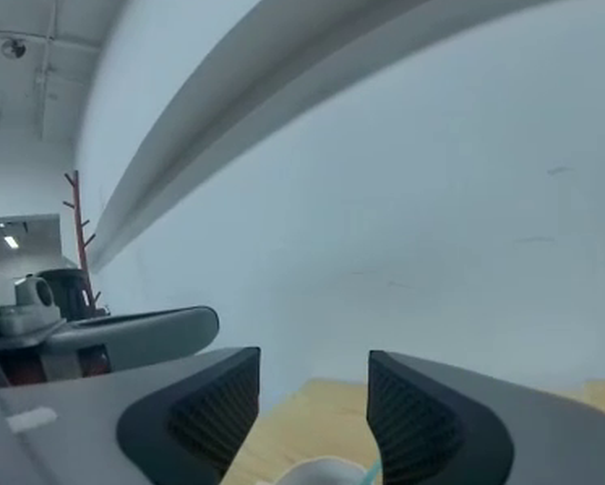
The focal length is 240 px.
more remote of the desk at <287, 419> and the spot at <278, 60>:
the spot at <278, 60>
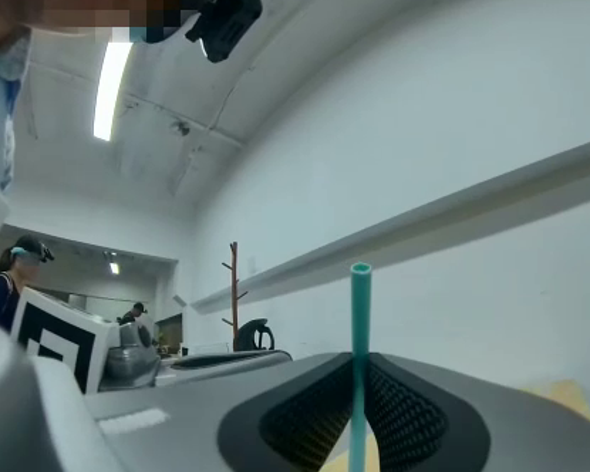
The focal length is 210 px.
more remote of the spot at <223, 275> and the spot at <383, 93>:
the spot at <223, 275>
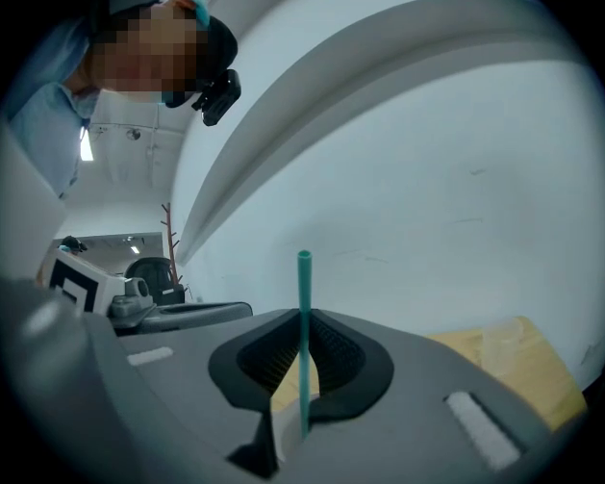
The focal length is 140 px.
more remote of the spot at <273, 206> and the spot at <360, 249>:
the spot at <273, 206>
